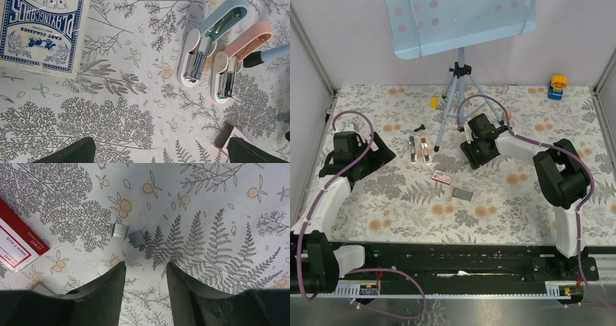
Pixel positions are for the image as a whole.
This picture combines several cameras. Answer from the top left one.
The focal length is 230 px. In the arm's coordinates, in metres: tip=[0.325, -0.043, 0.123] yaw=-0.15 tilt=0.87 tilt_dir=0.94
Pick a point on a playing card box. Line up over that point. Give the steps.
Playing card box: at (39, 20)
Spot straight below the gripper: (113, 115)
Error right in the picture ≈ -0.065 m
Error up in the picture ≈ 0.086 m
Picture right, in the arm's axes = (cos(yaw), sin(yaw)) = (cos(-0.15), sin(-0.15)) = (0.989, -0.149)
Picture up, in the arm's axes = (-sin(yaw), cos(yaw)) = (0.149, 0.989)
Move = error right × picture right + error up × picture up = -0.065 × (0.989, -0.149) + 0.086 × (0.149, 0.989) = (-0.051, 0.095) m
Target = tip + move = (0.325, -0.043) + (-0.051, 0.095) = (0.274, 0.052) m
Distance to move = √((-0.051)² + 0.095²) = 0.108 m
Lined up already (within 0.02 m)? 0.108 ≥ 0.02, so no
